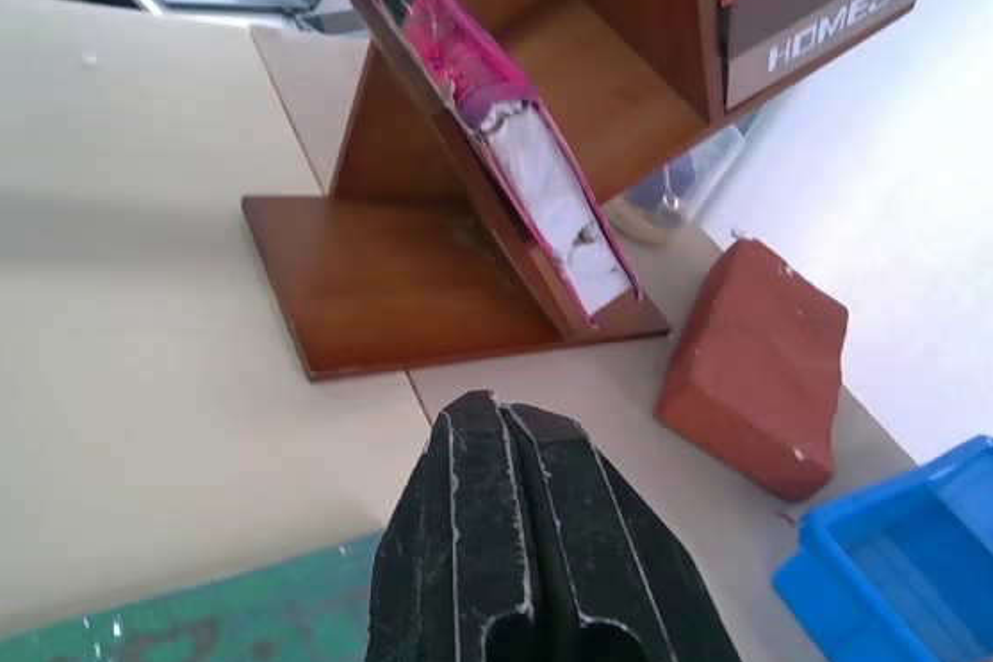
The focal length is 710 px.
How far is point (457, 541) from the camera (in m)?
0.064
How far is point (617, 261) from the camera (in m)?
0.269
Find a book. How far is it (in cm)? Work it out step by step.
Location: (498, 109)
Opposite edges: (458, 122), (524, 77)
Size in pixels = √((524 - 458)² + (122 - 77)²) = 80 px
Real size ≈ 2.6 cm
Depth = focal length · real size / size in pixels = 710 · 2.6 / 80 = 23.1 cm
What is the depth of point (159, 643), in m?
0.264
